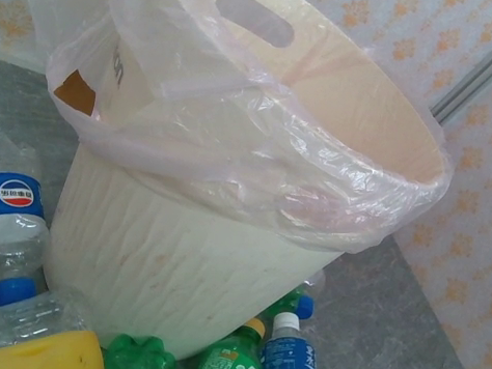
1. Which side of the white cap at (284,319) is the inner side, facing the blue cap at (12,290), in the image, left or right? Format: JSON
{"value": "left"}
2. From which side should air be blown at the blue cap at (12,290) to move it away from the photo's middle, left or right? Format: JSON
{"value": "right"}
